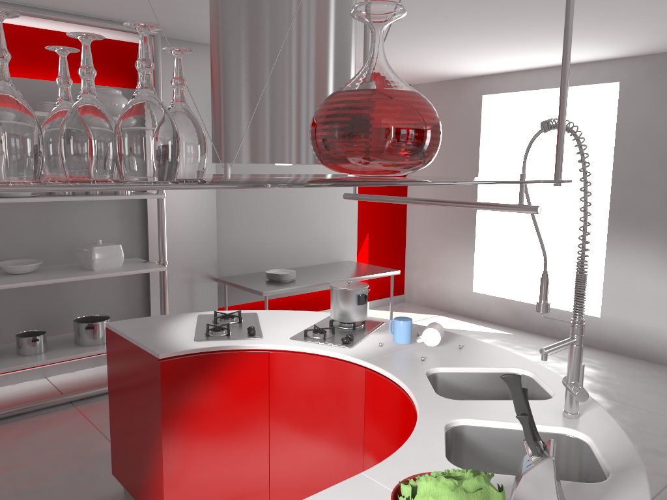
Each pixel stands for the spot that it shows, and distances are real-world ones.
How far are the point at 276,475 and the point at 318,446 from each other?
0.85 ft

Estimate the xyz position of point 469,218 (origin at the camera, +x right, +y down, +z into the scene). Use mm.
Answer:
(1481, -344, 6299)

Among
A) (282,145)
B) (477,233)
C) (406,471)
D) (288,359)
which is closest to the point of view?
(406,471)

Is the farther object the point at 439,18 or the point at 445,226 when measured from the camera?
the point at 445,226

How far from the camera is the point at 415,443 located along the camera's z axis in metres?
1.61

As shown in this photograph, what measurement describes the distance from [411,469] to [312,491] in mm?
1199

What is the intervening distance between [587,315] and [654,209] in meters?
1.13

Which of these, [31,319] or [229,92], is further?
[31,319]

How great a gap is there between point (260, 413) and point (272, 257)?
2.93 metres

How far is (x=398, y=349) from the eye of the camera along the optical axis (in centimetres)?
245

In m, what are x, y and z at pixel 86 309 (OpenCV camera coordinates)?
(-1.85, 0.45, 4.32)

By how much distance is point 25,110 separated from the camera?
0.50m

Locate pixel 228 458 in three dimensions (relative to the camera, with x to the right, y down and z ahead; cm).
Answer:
(-46, 92, 254)

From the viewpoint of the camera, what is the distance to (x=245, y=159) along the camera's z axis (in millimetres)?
2362

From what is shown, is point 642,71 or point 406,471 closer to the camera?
point 406,471

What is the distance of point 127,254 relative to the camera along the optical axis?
14.7 feet

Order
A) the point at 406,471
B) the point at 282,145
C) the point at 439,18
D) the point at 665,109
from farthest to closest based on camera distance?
the point at 665,109, the point at 439,18, the point at 282,145, the point at 406,471

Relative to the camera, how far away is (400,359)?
2316 mm

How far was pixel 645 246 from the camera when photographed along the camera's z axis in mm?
4951

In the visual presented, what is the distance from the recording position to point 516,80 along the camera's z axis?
5.73 metres

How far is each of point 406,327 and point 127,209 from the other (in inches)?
111

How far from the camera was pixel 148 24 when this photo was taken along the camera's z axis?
519 mm

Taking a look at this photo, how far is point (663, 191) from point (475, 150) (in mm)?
1914
